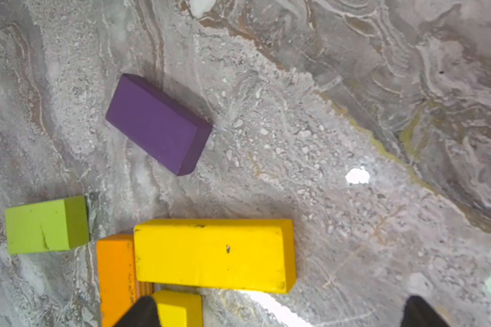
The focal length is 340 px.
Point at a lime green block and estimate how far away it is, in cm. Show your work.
Pixel: (45, 226)
Edge pixels: (44, 202), (51, 251)
Size in pixels = √((51 - 44)² + (251 - 202)²) = 49 px
Real size ≈ 3.0 cm
Depth = focal length · real size / size in pixels = 340 · 3.0 / 49 = 20.8 cm
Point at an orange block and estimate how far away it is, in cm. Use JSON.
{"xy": [116, 277], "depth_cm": 20.0}
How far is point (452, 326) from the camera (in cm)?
14.7
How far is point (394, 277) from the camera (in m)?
0.156
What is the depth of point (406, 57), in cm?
15.6
